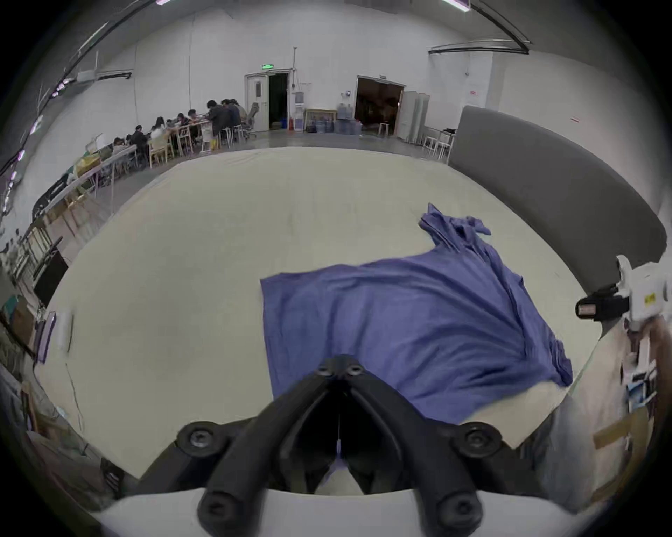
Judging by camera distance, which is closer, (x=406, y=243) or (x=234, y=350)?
(x=234, y=350)

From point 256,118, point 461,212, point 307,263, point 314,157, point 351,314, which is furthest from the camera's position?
point 256,118

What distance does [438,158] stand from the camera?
4.221 metres

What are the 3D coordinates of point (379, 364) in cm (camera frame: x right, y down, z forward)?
(5.5, 12.1, 23.0)

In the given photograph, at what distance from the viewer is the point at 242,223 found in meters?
0.438

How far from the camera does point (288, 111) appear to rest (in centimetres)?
486.9

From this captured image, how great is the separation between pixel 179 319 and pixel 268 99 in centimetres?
733.8

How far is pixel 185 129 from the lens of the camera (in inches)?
116.69

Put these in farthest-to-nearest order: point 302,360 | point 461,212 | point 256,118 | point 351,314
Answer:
point 256,118
point 461,212
point 351,314
point 302,360

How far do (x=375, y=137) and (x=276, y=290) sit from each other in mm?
6764

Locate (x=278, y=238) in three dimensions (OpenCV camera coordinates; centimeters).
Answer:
(-12.2, -6.5, 40.3)

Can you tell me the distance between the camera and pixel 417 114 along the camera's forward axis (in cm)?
462.1

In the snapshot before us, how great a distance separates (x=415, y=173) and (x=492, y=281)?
0.725 m

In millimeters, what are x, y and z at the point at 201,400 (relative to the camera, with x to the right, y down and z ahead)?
(-169, 164, 175)

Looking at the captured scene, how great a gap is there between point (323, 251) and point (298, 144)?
429.9cm

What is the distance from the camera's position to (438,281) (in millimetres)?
335

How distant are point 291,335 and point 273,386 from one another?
73 mm

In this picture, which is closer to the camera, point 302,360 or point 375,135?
point 302,360

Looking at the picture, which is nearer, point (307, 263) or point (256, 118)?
point (307, 263)

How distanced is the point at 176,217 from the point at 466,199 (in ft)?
3.554

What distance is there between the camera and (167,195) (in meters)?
0.570

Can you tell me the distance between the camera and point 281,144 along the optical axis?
3.622 meters

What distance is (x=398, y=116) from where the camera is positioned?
541.1 cm
